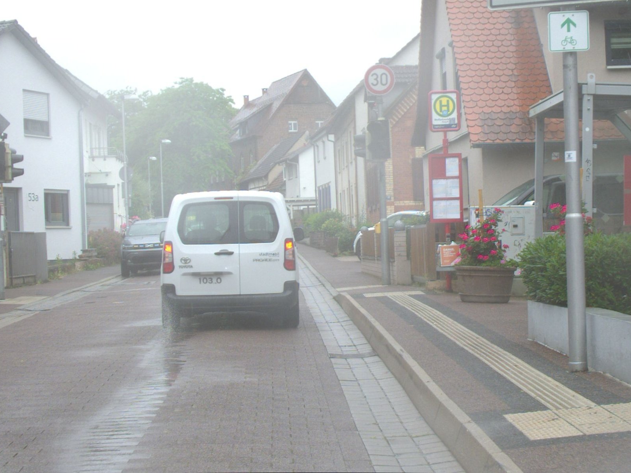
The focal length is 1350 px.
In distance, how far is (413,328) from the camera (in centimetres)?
1479

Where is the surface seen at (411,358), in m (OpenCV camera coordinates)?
(0.86, 1.10, 12.20)

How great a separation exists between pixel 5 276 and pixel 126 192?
1306 inches

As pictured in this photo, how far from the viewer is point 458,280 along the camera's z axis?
2123 centimetres

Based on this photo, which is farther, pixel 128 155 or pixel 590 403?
pixel 128 155

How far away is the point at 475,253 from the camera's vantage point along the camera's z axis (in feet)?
60.2

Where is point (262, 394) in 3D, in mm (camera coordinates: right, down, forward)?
(-437, 1307, 11255)

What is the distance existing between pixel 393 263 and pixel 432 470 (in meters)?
17.8

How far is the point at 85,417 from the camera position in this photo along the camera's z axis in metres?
9.97

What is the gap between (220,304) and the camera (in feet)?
54.3

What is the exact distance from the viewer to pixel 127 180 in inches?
2510

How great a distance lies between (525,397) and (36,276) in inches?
1026

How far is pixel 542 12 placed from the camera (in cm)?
1009

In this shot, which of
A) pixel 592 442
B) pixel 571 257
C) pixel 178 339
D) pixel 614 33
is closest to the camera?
pixel 592 442

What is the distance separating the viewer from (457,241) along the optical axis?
833 inches

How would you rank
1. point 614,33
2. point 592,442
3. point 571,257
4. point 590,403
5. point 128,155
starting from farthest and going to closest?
1. point 128,155
2. point 614,33
3. point 571,257
4. point 590,403
5. point 592,442

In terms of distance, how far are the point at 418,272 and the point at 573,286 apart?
1426 cm

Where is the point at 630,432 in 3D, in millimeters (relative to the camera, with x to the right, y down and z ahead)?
(1765, 1095, 7603)

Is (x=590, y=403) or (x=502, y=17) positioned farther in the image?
(x=502, y=17)

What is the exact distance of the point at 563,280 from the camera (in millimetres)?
10944

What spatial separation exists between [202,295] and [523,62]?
11.6 meters

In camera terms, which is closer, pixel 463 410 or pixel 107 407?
pixel 463 410

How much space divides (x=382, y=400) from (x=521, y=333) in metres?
3.14
